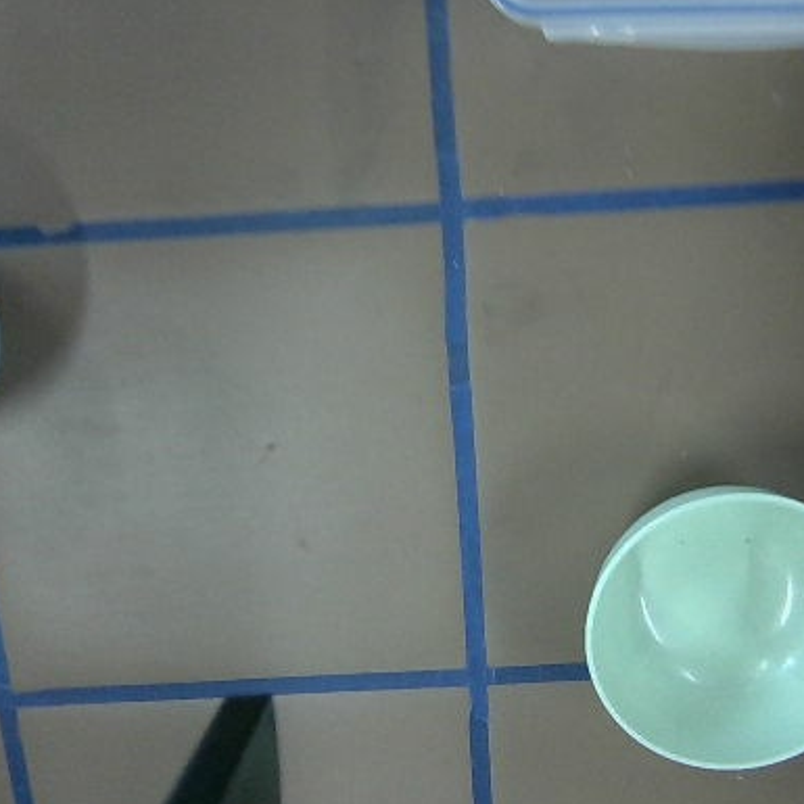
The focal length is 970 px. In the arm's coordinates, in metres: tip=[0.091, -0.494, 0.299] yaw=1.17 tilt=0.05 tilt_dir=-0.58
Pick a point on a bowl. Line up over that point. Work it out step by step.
Bowl: pixel (736, 619)
Going straight down, the gripper lands at: (525, 380)
Error right in the picture ≈ 0.101 m
Error up in the picture ≈ -0.121 m
Picture right, in the arm's axes = (cos(yaw), sin(yaw)) = (cos(1.17), sin(1.17)) = (0.390, 0.921)
Picture up, in the arm's axes = (-sin(yaw), cos(yaw)) = (-0.921, 0.390)
Move = error right × picture right + error up × picture up = 0.101 × (0.390, 0.921) + (-0.121) × (-0.921, 0.390) = (0.151, 0.046) m
Goal = tip + move = (0.091, -0.494) + (0.151, 0.046) = (0.242, -0.448) m
Distance to move = √(0.151² + 0.046²) = 0.158 m
Lined up already (within 0.02 m)? 0.158 ≥ 0.02, so no
